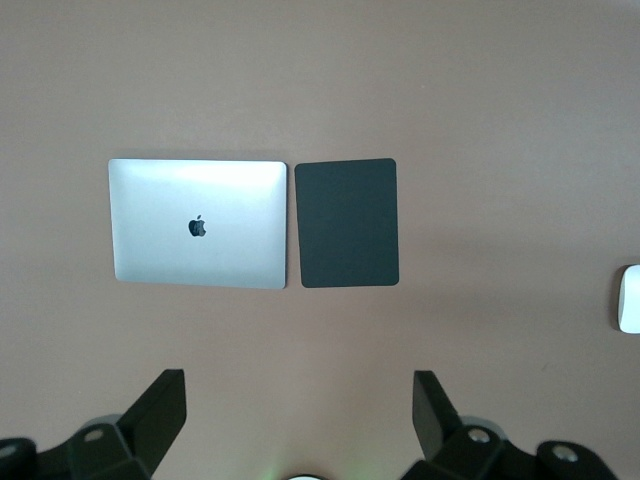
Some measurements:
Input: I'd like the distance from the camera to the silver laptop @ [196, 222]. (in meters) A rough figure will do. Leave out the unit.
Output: 0.65
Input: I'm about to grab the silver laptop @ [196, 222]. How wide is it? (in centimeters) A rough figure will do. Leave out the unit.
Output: 21
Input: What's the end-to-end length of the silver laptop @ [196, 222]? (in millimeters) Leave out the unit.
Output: 303
